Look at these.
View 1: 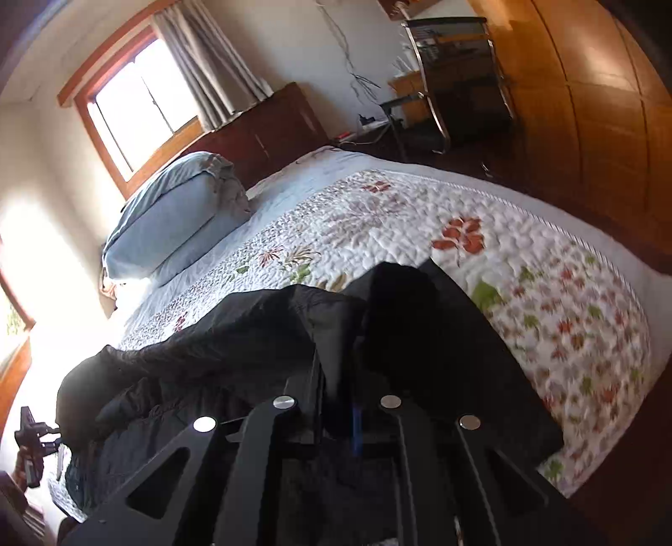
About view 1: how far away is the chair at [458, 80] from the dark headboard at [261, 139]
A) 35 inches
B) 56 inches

B

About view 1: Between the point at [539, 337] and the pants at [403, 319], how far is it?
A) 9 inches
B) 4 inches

B

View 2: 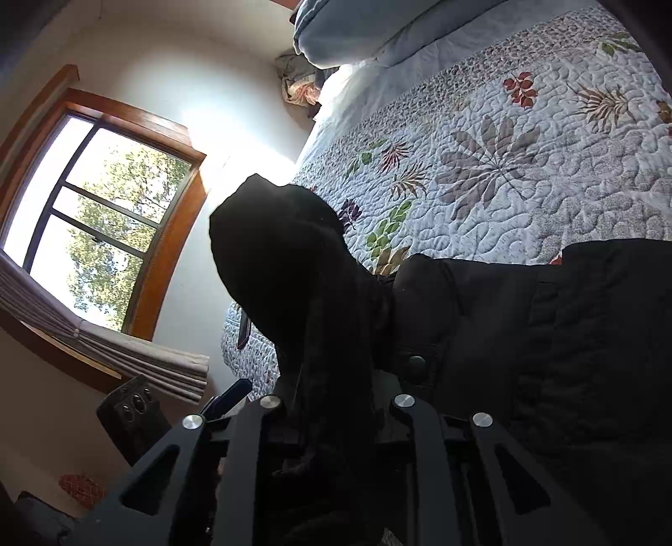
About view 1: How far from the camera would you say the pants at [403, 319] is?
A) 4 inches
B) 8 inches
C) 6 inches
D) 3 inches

B

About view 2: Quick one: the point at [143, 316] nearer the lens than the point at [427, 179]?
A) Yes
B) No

B

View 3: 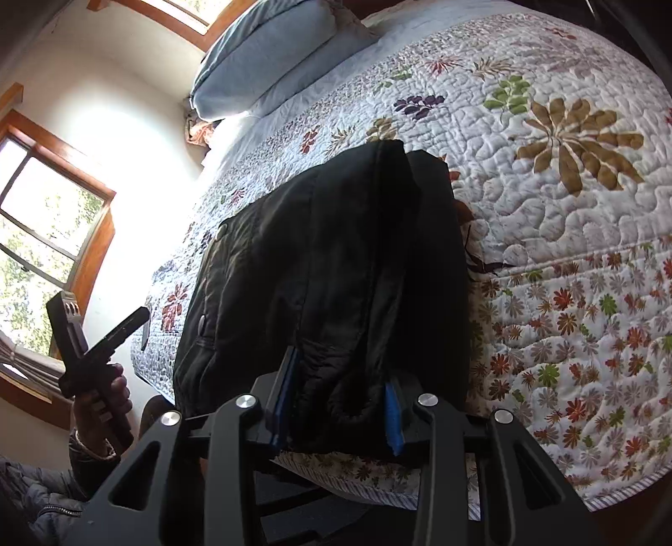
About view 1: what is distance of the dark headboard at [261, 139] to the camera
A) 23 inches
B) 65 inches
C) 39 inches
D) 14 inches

B

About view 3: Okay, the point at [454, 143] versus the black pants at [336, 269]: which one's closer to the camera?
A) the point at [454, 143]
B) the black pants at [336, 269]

B

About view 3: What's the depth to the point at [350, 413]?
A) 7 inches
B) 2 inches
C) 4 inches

C

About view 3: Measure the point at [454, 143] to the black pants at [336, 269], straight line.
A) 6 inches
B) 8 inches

B

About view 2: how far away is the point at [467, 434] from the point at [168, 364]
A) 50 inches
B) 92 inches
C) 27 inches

A

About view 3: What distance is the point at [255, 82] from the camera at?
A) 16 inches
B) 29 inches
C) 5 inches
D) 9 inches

B

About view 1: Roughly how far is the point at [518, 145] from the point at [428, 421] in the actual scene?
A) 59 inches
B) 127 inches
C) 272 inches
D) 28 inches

A

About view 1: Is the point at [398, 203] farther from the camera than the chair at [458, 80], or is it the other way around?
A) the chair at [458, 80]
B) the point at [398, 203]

A

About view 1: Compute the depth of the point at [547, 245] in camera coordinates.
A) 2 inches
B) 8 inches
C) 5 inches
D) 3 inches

B

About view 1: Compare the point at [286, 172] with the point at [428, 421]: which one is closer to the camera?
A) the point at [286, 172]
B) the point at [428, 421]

B

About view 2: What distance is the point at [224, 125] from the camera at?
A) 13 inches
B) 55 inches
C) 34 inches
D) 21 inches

B

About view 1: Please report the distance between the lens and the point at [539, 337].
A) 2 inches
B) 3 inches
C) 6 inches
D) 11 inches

C

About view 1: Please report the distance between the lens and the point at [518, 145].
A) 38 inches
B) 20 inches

A

